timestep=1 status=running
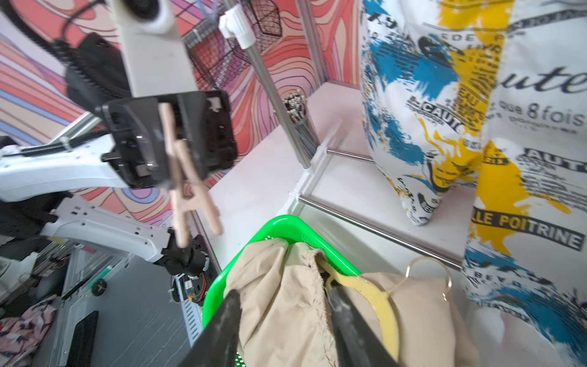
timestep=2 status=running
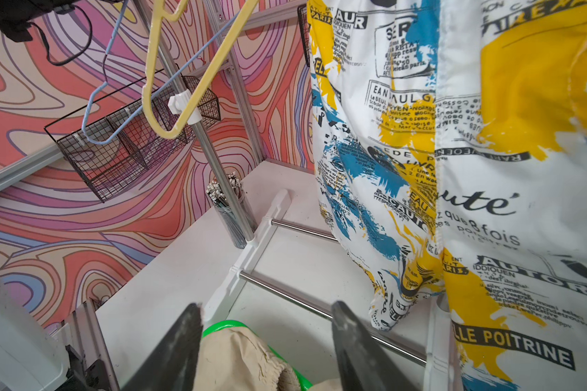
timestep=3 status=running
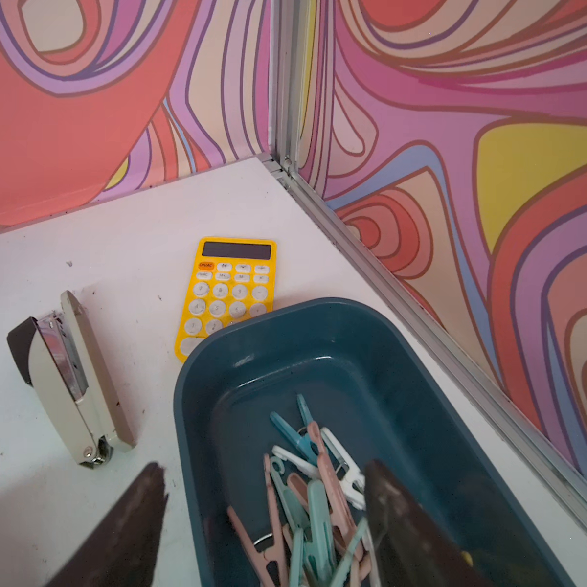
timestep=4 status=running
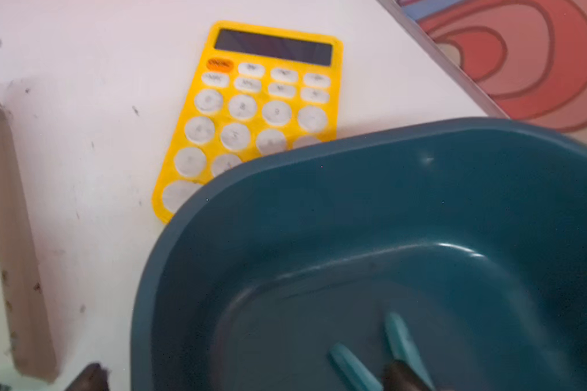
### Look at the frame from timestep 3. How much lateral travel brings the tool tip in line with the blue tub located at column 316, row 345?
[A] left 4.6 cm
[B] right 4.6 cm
[B] right 4.6 cm

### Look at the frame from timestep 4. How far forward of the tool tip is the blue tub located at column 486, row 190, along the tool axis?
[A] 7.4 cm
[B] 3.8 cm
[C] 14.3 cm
[A] 7.4 cm

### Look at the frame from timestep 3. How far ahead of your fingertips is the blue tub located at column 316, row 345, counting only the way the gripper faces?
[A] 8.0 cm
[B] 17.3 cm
[B] 17.3 cm

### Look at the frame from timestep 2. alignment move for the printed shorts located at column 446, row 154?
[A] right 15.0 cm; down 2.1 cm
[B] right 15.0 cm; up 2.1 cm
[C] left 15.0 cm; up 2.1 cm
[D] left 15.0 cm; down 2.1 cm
[B] right 15.0 cm; up 2.1 cm

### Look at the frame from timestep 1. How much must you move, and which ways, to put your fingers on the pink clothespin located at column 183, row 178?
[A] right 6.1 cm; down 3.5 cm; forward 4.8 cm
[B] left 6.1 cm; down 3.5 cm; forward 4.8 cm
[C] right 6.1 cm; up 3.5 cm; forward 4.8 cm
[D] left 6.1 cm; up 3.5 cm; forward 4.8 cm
[D] left 6.1 cm; up 3.5 cm; forward 4.8 cm

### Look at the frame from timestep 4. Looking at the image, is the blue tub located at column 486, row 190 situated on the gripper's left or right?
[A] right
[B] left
[A] right

